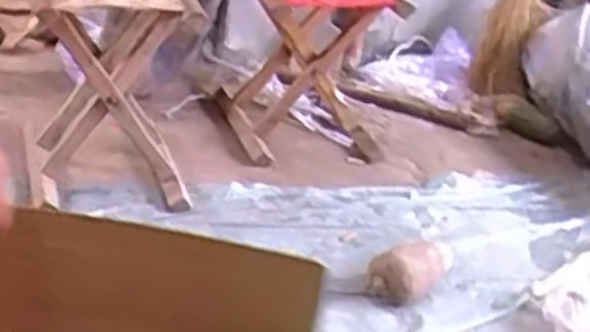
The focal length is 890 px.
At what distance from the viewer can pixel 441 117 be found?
78.24 inches

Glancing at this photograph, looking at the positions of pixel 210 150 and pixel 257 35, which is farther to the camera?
pixel 257 35

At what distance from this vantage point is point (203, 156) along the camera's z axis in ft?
5.492

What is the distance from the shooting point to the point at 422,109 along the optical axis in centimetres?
200.0

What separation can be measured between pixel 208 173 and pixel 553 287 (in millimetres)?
620

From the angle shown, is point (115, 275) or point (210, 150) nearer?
point (115, 275)

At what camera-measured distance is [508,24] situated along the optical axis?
2228 millimetres

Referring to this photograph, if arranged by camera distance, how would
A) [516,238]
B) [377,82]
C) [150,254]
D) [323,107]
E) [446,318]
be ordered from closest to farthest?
[150,254], [446,318], [516,238], [323,107], [377,82]

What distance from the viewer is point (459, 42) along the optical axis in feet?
7.164

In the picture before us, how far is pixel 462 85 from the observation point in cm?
215.6

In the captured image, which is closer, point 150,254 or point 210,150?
point 150,254

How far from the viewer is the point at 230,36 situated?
217.1 cm

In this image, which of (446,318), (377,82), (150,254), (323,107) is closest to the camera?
(150,254)

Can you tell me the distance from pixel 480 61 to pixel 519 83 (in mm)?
166

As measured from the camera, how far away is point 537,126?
200.1 centimetres

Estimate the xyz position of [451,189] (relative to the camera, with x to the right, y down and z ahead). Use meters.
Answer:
(0.294, 0.045, 1.670)

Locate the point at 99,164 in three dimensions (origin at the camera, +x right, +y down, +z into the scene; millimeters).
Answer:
(-361, -2, 1628)

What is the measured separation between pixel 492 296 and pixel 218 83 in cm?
90.4

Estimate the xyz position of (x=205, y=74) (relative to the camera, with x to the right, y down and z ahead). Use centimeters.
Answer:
(-20.6, -21.1, 204.1)

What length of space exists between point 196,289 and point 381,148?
1149 mm

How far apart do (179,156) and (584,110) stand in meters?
0.868

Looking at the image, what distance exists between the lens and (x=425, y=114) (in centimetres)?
199.3

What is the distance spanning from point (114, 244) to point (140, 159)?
90.7cm
